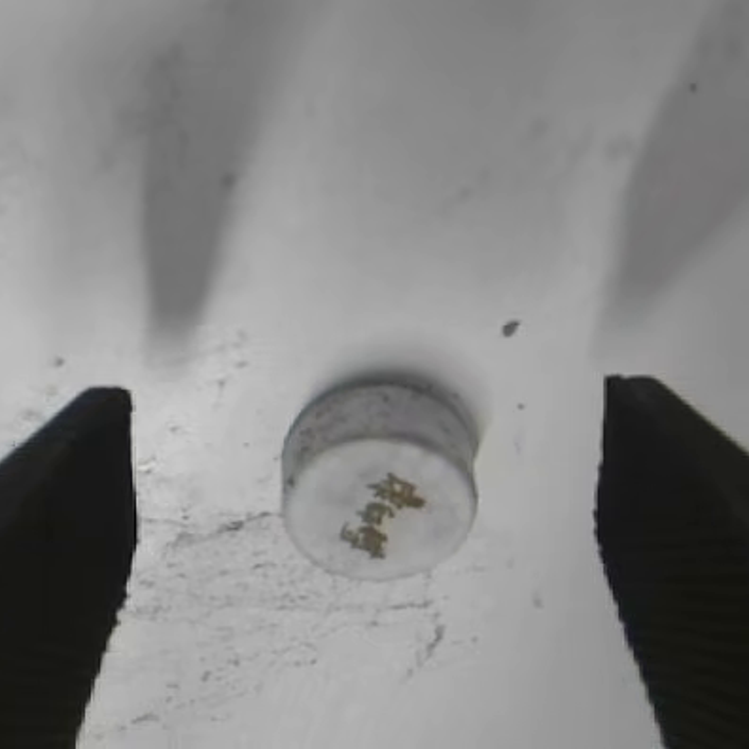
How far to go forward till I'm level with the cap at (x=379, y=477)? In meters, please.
0.007

